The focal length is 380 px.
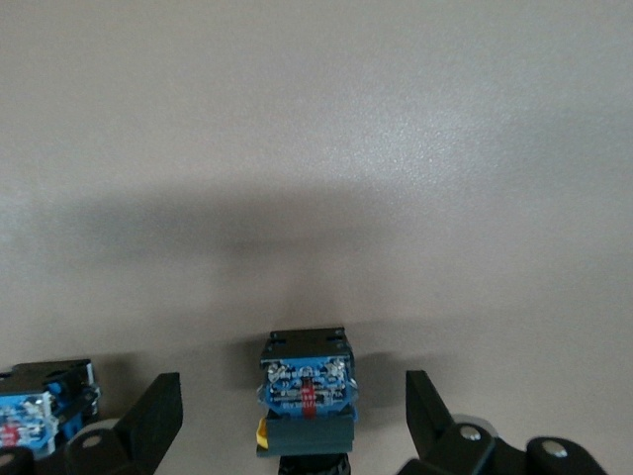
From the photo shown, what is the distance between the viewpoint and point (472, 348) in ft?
0.56

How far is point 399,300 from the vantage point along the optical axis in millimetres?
167

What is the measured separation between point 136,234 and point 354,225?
94 millimetres

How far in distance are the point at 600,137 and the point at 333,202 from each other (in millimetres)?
114

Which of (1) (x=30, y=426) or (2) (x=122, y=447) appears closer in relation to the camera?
(2) (x=122, y=447)

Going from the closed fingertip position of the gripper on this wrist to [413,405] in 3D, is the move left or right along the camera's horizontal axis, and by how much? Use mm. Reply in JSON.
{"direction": "right", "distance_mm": 45}

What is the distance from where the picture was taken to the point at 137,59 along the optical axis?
0.510ft

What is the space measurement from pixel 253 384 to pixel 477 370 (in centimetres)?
10.1

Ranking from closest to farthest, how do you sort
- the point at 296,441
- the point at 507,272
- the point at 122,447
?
1. the point at 122,447
2. the point at 296,441
3. the point at 507,272

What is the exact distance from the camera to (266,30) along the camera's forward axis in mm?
153

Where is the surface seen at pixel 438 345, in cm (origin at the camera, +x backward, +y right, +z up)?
(-17.0, 5.3, -4.8)

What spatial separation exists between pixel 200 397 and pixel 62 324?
7.0 cm

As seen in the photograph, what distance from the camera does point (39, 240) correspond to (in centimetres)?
16.6

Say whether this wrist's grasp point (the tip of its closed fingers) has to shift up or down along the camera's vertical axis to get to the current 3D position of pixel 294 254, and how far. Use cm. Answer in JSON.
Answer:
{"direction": "up", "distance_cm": 5.3}

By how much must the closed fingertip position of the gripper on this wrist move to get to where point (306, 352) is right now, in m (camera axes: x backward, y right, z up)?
(0.015, 0.006, 0.016)

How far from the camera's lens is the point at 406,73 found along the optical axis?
0.15 metres

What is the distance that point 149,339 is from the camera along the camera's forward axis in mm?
171

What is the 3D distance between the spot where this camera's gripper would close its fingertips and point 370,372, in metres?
0.04

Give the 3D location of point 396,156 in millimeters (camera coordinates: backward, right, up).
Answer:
(-159, 32, 34)

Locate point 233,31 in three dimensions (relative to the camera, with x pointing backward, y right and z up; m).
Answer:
(-0.153, -0.034, 0.084)

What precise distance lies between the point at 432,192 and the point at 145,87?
0.13 metres

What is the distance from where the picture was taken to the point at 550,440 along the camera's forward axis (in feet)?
0.32

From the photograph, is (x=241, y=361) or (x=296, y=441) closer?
(x=296, y=441)

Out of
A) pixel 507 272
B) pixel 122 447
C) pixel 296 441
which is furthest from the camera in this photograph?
pixel 507 272

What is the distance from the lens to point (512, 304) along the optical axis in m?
0.17

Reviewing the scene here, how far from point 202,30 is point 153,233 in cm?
8.6
